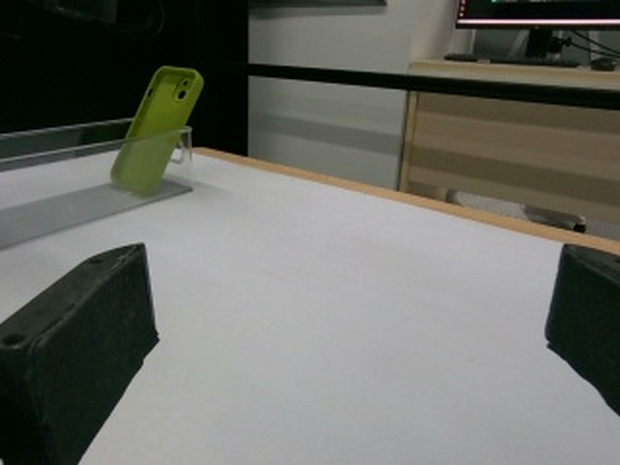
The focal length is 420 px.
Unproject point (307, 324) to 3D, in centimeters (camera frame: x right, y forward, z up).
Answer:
(-0.2, 26.8, -5.8)

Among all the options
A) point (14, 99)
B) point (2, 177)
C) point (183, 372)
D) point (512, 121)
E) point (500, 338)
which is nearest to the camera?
point (183, 372)

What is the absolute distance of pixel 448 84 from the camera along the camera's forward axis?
3.595 feet

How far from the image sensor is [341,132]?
1.653 meters

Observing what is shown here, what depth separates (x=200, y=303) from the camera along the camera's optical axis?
11.23 inches

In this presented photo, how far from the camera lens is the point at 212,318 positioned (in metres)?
0.270

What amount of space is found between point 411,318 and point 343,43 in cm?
145.4

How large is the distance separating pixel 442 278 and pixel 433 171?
1293mm

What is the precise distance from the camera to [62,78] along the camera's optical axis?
1125 millimetres

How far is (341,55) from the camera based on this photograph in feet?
5.061

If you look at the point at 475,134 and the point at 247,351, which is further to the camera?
the point at 475,134

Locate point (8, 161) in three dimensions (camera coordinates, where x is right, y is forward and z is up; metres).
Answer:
(-0.239, 0.332, 0.056)

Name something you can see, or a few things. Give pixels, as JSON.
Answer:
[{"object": "clear tray", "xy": [28, 208]}]

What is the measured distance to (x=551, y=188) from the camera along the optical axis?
1341 mm

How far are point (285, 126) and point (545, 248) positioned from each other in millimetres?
1521

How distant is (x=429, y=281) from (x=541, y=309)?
78 mm

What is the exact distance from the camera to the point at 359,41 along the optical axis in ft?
4.902

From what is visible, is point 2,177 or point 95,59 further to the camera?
point 95,59
